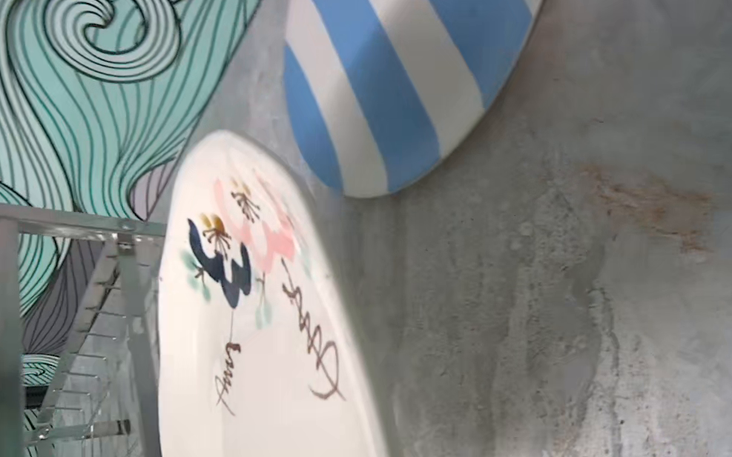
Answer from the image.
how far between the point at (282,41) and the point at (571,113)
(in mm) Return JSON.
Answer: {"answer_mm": 249}
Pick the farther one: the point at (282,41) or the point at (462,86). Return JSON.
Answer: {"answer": "point at (282,41)"}
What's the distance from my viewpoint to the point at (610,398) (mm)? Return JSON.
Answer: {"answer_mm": 170}
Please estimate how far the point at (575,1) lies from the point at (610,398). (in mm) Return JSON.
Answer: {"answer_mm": 146}
